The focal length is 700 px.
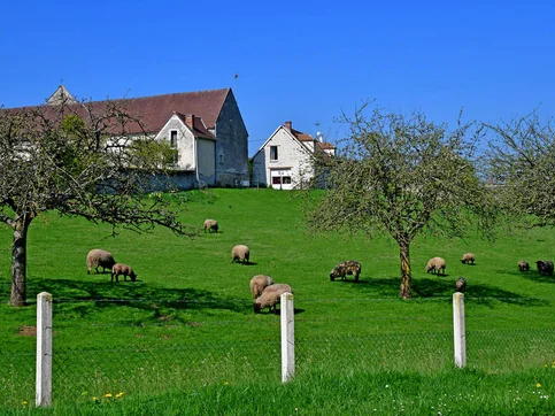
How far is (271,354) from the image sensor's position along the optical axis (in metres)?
16.4

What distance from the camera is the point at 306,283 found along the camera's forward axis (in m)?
30.8

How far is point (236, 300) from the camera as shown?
25307 millimetres

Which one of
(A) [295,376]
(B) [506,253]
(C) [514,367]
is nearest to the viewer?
(A) [295,376]

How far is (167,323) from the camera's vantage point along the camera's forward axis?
20.4m

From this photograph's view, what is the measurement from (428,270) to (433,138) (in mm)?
10638

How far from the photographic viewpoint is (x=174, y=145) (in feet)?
239

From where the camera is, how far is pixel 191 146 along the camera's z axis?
75.2 meters

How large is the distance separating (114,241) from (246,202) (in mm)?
24395

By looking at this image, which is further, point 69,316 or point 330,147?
point 330,147

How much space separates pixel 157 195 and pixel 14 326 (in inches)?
222

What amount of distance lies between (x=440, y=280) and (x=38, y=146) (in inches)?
820

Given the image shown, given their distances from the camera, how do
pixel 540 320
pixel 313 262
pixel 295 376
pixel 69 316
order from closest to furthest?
pixel 295 376
pixel 69 316
pixel 540 320
pixel 313 262

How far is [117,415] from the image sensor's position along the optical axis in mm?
7918

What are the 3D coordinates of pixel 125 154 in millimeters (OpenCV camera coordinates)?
(-4822, -1699, 22188)

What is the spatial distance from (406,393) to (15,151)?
15722 millimetres

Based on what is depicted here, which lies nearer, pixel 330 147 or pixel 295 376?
pixel 295 376

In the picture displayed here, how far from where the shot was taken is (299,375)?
33.3 feet

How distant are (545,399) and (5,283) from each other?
68.9 ft

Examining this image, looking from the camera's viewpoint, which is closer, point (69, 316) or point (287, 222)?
point (69, 316)

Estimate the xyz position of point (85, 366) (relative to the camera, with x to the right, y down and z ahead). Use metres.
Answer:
(-4.06, 3.34, 14.73)

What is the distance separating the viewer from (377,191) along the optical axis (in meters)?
27.5

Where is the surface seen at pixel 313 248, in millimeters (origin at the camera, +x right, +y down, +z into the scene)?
(2116, 2428, 41913)
